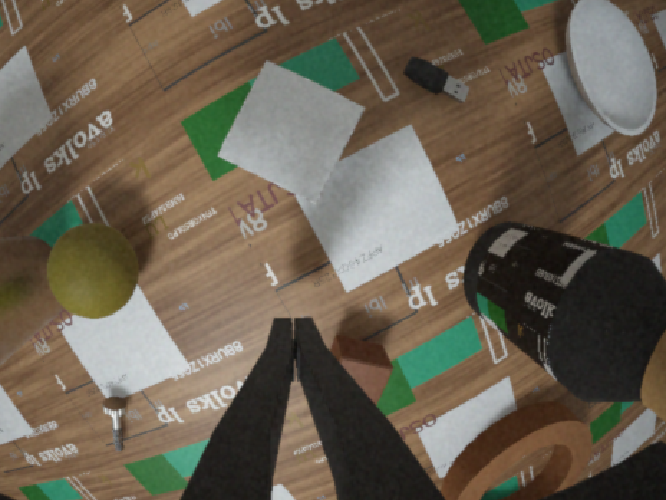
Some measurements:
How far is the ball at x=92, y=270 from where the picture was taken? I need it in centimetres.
11.7
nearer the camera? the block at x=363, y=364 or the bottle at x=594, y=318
bottle
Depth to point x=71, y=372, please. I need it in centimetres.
16.3
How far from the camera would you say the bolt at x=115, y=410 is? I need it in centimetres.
15.7
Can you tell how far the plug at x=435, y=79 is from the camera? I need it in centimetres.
14.4
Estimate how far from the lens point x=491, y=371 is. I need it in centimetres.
18.7
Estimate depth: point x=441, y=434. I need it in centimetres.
19.3
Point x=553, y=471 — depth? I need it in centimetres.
20.4
